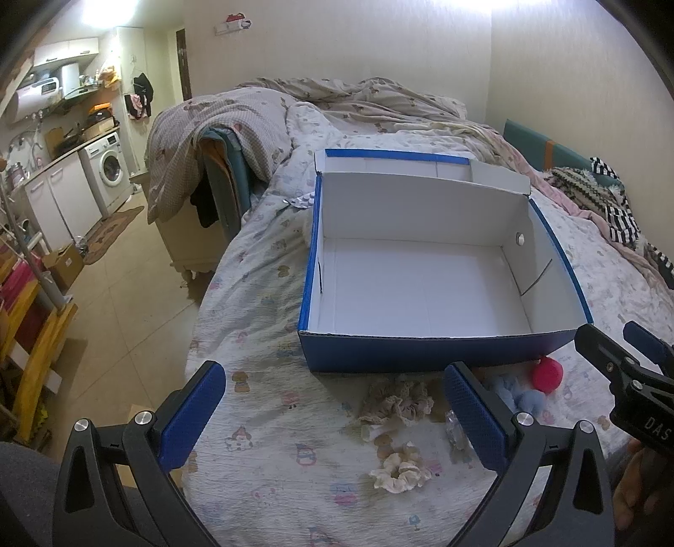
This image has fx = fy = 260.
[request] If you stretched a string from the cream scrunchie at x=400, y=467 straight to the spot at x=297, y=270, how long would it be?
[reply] 320 mm
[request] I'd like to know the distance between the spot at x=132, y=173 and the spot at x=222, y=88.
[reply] 1796 mm
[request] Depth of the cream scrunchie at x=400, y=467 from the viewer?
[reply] 207 mm
